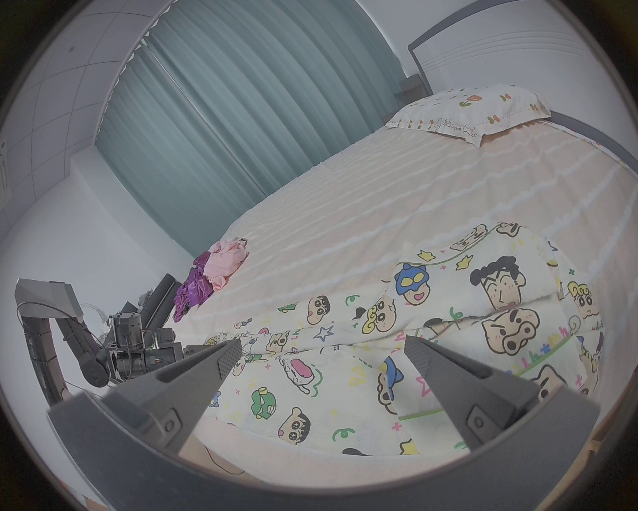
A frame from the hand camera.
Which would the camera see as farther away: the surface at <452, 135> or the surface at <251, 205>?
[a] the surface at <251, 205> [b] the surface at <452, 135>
[a] the surface at <251, 205>
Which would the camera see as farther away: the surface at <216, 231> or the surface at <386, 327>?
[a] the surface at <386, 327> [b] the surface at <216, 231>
[b] the surface at <216, 231>
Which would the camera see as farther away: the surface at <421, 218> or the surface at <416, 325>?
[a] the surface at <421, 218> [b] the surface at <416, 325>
[a] the surface at <421, 218>
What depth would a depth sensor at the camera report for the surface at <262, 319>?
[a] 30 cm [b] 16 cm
[a] 30 cm
